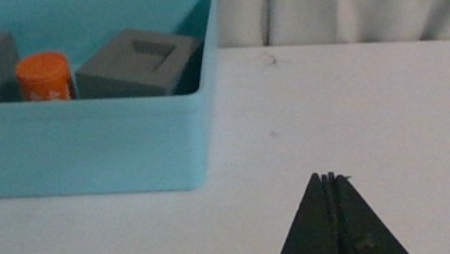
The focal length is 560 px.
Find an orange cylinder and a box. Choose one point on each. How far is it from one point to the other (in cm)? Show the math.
Orange cylinder: at (42, 74), depth ≈ 48.9 cm
Box: at (95, 145), depth ≈ 44.3 cm
Offset across the image ≈ 8.2 cm
Depth offset = 48.9 - 44.3 = 4.6 cm
Total distance = √(offset across the image² + depth offset²) = √(8.2² + 4.6²) = 9.4 cm
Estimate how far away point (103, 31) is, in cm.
64.1
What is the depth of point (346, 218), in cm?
8.4
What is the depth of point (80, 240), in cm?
43.5
